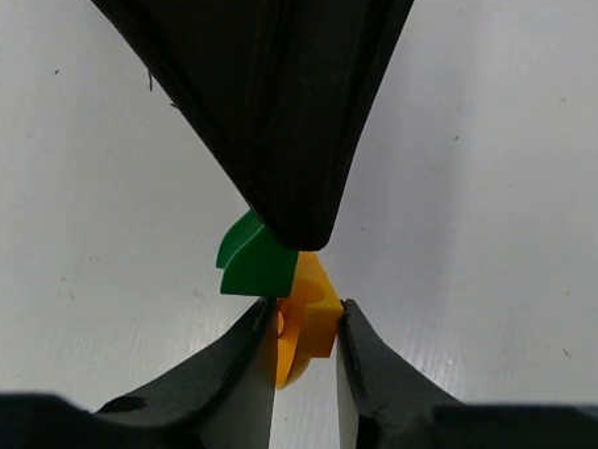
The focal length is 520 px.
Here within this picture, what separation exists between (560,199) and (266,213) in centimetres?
22.6

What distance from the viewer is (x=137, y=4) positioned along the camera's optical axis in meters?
0.099

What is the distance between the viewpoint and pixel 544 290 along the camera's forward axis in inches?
11.08

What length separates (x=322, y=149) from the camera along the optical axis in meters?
0.118

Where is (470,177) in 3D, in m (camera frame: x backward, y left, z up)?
(-0.287, -0.097, 0.027)

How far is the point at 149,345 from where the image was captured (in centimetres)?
27.7

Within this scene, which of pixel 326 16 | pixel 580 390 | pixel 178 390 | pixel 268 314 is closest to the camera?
pixel 178 390

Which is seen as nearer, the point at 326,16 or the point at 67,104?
the point at 326,16

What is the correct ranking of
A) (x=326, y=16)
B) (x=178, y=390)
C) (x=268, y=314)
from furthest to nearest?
(x=268, y=314) > (x=326, y=16) > (x=178, y=390)

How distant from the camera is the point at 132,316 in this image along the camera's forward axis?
0.279 m

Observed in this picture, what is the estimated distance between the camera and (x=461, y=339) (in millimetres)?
279

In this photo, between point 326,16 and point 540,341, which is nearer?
point 326,16

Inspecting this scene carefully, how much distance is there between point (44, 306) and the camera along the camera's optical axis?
0.279 m

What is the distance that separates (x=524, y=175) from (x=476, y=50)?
0.253ft

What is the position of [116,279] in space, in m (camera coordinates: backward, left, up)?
(-0.280, 0.098, -0.030)

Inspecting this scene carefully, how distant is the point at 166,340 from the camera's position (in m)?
0.278

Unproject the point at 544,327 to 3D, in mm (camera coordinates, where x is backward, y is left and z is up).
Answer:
(-279, -138, -58)

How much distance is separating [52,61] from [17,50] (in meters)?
0.019

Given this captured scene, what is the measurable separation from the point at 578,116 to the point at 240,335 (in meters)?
0.265

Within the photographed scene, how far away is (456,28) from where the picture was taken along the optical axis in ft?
0.968

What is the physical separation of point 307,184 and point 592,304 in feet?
0.772

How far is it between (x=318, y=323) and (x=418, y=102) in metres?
0.196
